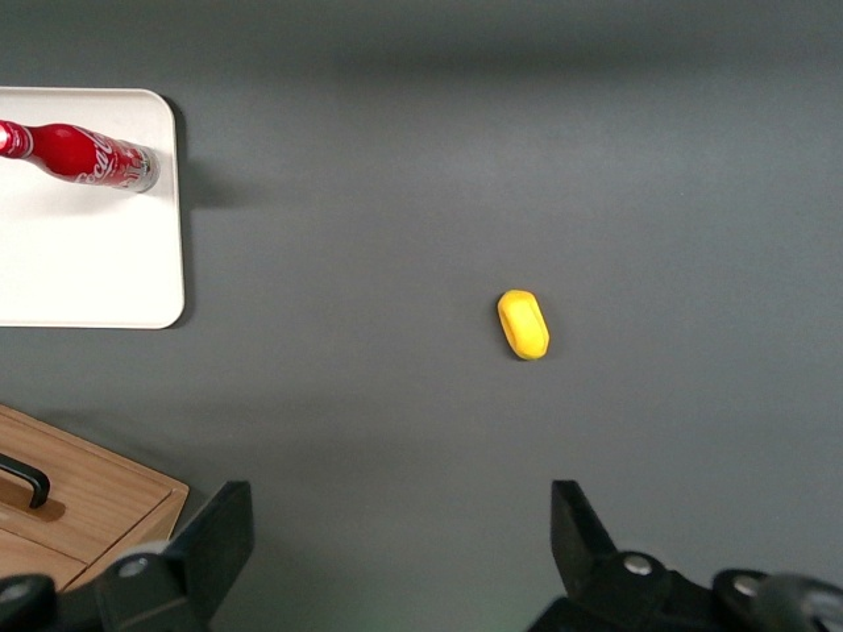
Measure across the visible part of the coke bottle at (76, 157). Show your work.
Physical size ≈ 5.1 cm
Edges: (72, 182), (83, 128)
Size in pixels = √((83 - 72)² + (182 - 128)²) = 55 px
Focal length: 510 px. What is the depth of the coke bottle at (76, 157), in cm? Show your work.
Distance from the camera = focal length · physical size / size in pixels = 510 · 5.1 / 55 = 47.3 cm
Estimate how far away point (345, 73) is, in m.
0.554
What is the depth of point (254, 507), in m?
0.629
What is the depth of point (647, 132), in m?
0.564
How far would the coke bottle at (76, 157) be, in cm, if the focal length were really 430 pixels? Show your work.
Distance from the camera = focal length · physical size / size in pixels = 430 · 5.1 / 55 = 39.9 cm
